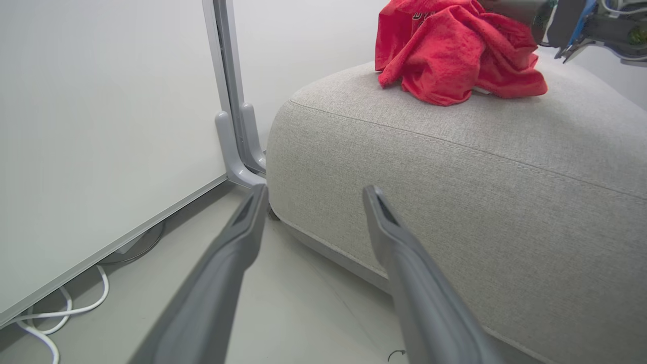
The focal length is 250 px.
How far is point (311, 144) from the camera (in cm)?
34.6
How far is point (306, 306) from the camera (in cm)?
44.6
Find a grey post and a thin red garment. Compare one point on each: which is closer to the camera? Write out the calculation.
Grey post: at (233, 100), depth ≈ 60.6 cm
Thin red garment: at (455, 50), depth ≈ 26.4 cm
Depths: 26.4 < 60.6
Answer: thin red garment
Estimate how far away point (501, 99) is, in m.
0.295
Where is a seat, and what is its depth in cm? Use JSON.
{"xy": [455, 176], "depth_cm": 25.6}
